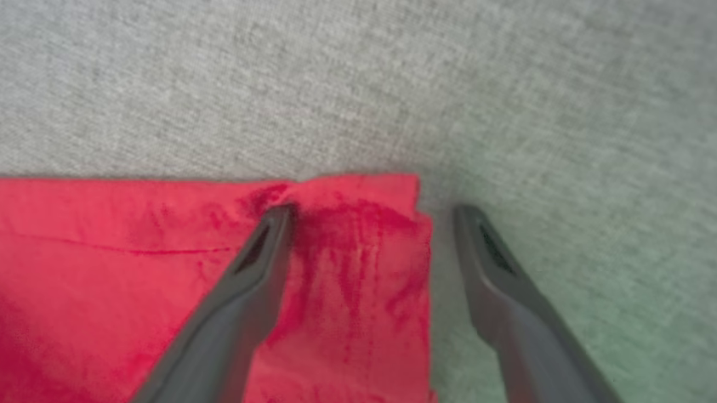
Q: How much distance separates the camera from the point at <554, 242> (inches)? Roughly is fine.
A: 3 in
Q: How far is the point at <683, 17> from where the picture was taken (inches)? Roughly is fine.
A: 3 in
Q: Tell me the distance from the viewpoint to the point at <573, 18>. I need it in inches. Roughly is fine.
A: 3 in
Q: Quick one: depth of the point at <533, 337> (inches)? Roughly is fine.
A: 3 in
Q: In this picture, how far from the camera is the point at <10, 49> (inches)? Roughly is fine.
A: 4 in
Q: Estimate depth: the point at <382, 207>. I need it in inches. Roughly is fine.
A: 3 in
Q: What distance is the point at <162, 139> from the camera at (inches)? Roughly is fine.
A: 4 in
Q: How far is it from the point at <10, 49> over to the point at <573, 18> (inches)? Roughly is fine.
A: 5 in
